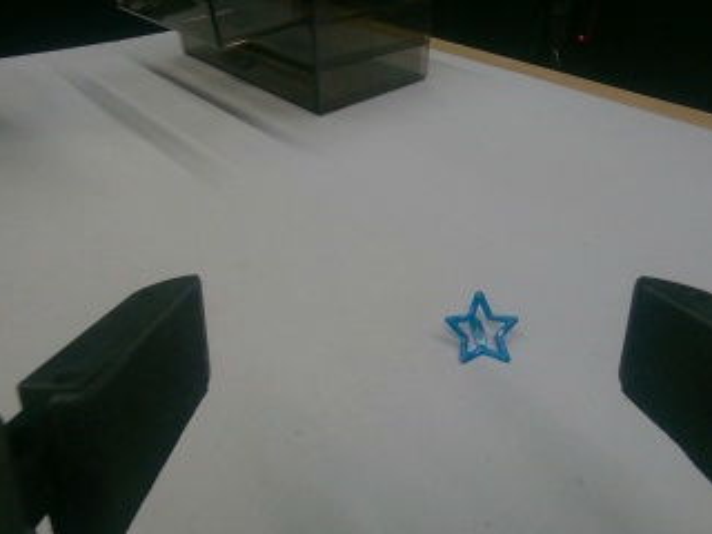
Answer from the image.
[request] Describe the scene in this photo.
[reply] Two dark gripper fingers reach in from the left and right over a plain white surface, with a small blue star lying between them. Towards the back stands a smoky, see-through container, and a tan edge runs along the far right side of the surface. The area beyond is mostly dark, with a tiny red light showing at the upper right.
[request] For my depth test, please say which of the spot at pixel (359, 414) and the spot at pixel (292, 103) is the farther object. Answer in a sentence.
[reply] My answer is the spot at pixel (292, 103).
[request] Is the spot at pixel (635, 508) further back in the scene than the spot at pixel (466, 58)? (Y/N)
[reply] N
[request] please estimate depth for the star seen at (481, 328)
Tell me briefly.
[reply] Roughly 21.2 centimetres.
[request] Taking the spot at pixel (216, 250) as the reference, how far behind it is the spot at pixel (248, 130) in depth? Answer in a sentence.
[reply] It's 11.6 centimetres deeper.
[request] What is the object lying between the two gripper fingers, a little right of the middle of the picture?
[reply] It is a small blue star-shaped outline with an open centre.
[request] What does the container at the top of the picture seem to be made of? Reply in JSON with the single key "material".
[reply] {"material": "dark tinted see-through plastic"}
